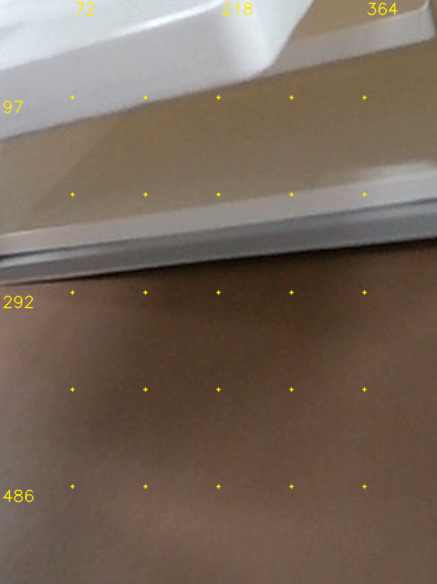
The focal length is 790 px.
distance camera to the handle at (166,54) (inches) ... 4.6
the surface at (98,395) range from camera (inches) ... 12.6
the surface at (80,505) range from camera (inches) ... 10.8
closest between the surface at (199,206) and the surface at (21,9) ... surface at (21,9)
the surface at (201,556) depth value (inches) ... 9.6
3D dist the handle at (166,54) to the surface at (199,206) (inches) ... 9.9
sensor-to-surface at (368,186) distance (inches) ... 13.2
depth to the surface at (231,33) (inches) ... 4.5
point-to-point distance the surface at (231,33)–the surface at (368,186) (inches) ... 9.0
